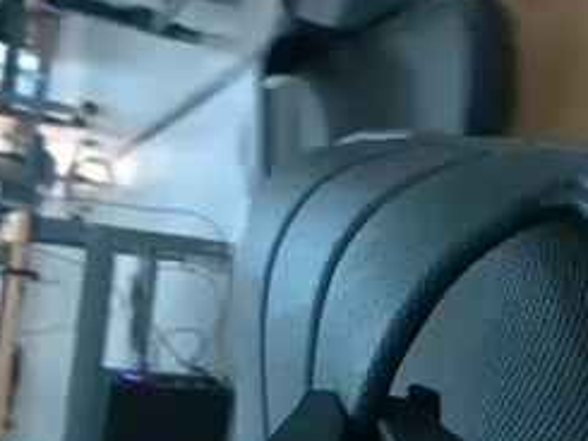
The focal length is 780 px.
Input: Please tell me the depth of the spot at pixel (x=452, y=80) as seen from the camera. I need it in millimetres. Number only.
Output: 332
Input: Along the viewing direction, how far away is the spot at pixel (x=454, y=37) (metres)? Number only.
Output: 0.334
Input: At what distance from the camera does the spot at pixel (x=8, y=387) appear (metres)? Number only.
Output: 3.119
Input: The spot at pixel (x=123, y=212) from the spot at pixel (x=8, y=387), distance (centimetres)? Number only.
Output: 94.9
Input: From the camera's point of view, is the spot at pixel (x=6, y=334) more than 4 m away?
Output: no
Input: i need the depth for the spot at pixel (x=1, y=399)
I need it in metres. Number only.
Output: 3.103
